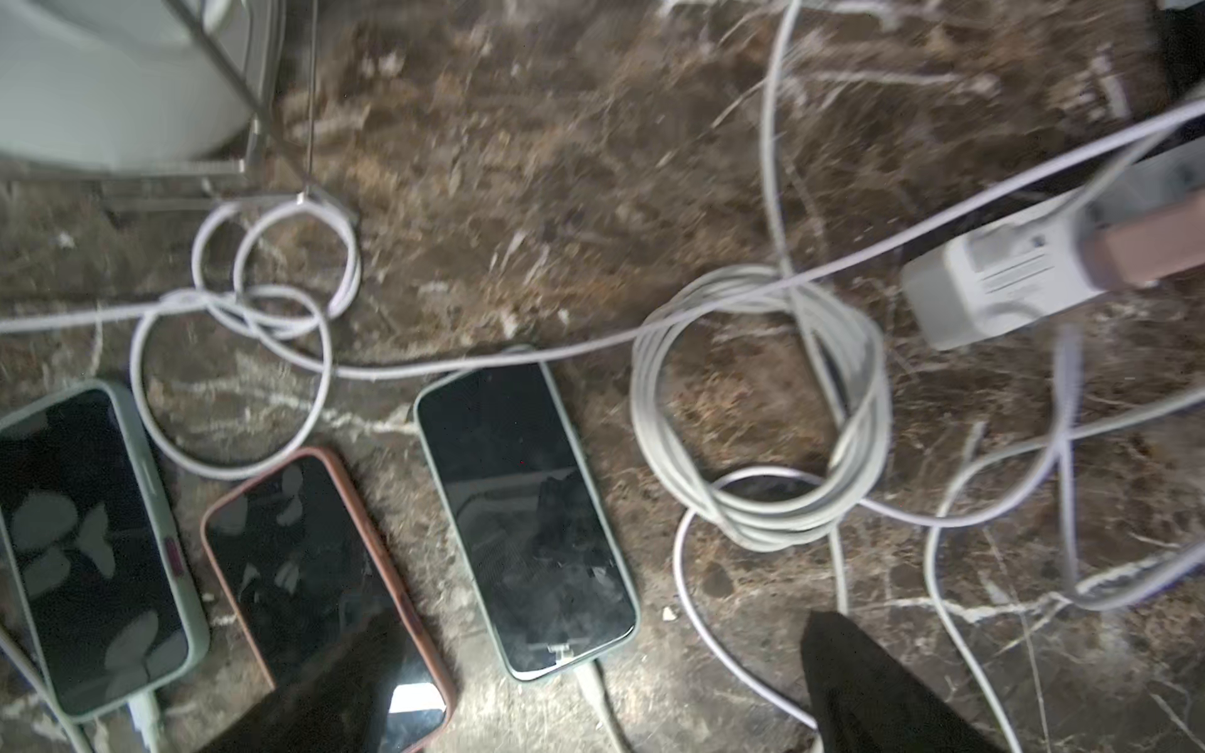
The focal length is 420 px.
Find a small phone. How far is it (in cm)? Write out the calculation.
Location: (299, 558)
Edges: (253, 651), (400, 579)
Apparent size = sqrt((400 - 253)^2 + (651 - 579)^2) = 164 px
Physical size: about 8.2 cm
Distance = focal length * physical size / apparent size = 420 * 8.2 / 164 = 21.0 cm
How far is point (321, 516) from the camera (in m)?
0.221
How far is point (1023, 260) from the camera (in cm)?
19.6
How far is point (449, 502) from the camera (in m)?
0.218
